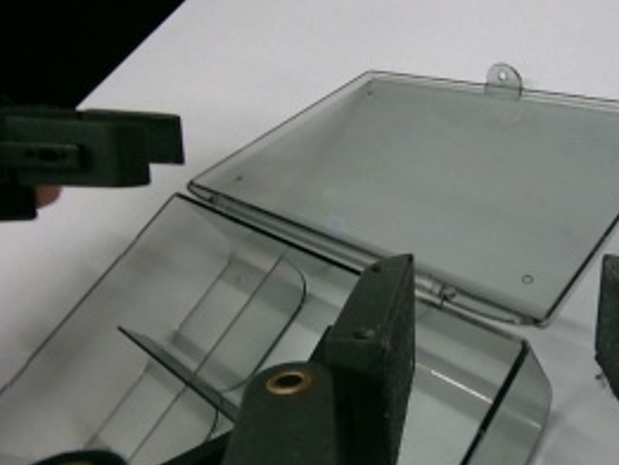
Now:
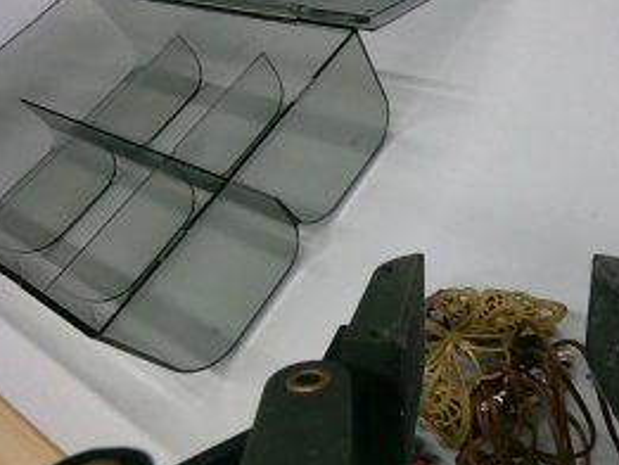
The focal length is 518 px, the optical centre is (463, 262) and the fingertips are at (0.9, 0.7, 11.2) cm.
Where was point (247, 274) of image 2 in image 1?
out of view
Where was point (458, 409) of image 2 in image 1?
out of view
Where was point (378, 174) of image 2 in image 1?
out of view
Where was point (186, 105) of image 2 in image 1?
[290, 325]
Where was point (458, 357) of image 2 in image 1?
out of view
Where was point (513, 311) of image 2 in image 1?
out of view
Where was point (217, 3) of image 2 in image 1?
[334, 258]
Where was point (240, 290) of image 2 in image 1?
out of view
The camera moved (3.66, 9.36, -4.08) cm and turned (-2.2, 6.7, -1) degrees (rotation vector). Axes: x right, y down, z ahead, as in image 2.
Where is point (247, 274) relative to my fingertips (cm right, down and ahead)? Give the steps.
Same point in image 1: out of view, so can't triangulate
Estimated depth ~ 16.7 cm
Right of the camera = (x - centre x) * depth / focal length = (247 - 463) * 16.7 / 518 = -7.0 cm
Down from the camera = (y - centre y) * depth / focal length = (274 - 262) * 16.7 / 518 = 0.4 cm
From the fingertips = (right, down, depth) - fingertips = (-7.0, 0.4, 16.7) - (0.9, 0.7, 11.2) = (-7.9, -0.3, 5.5) cm
If I closed now, would that point be between the fingertips? no
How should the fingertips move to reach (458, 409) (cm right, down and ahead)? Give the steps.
Same point in image 1: out of view, so can't triangulate
Estimated depth ~ 12.7 cm
Right of the camera = (x - centre x) * depth / focal length = (458 - 463) * 12.7 / 518 = -0.1 cm
Down from the camera = (y - centre y) * depth / focal length = (409 - 262) * 12.7 / 518 = 3.6 cm
From the fingertips = (right, down, depth) - fingertips = (-0.1, 3.6, 12.7) - (0.9, 0.7, 11.2) = (-1.0, 2.9, 1.5) cm
If I closed now, would that point be between the fingertips? no
